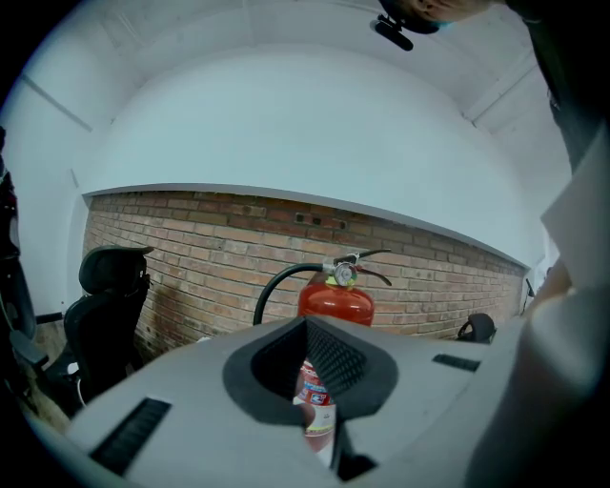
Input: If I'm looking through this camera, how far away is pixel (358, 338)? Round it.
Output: Roughly 3 inches.
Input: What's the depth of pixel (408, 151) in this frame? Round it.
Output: I'd estimate 20 inches.
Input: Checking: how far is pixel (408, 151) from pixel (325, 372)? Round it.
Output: Around 33 inches.
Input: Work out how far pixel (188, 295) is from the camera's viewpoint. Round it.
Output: Close to 23 inches.
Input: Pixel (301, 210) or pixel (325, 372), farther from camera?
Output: I think pixel (301, 210).
